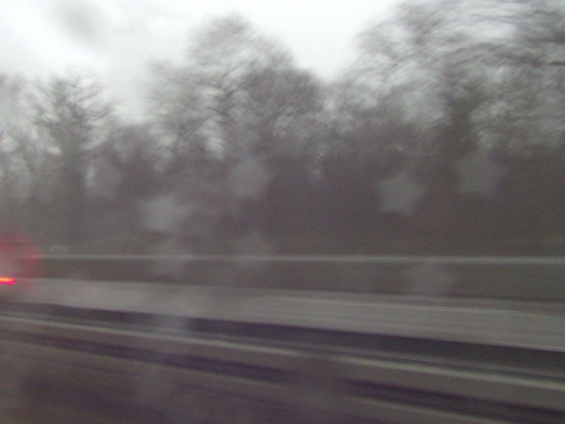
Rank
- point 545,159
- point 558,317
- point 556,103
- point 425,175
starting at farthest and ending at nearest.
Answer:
point 425,175 > point 545,159 > point 556,103 > point 558,317

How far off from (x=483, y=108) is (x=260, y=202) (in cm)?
1357

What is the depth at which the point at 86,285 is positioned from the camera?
500cm

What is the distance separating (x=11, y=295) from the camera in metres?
5.83

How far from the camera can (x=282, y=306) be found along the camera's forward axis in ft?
12.9

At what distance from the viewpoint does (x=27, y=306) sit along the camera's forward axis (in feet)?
32.3

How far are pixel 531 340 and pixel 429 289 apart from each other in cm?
68

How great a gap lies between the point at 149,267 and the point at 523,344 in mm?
2450

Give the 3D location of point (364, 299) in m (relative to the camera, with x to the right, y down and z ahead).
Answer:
(0.44, 0.47, 3.61)

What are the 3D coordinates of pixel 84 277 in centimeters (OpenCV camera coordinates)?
(-160, 52, 506)

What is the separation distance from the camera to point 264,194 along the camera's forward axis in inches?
1507

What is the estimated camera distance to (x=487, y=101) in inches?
1146

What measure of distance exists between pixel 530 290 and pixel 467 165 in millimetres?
27813

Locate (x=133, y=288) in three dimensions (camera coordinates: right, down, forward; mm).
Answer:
(-1104, 551, 4648)

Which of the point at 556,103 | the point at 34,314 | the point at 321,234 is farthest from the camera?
the point at 556,103

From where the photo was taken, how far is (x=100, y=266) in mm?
4893

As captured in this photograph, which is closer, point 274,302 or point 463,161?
point 274,302

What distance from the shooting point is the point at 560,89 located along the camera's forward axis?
85.8 ft

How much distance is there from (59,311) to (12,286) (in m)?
4.27

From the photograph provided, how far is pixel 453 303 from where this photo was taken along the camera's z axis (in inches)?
132

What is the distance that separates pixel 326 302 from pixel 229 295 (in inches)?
27.5

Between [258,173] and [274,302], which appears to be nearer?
[274,302]

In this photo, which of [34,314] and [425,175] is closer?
[34,314]
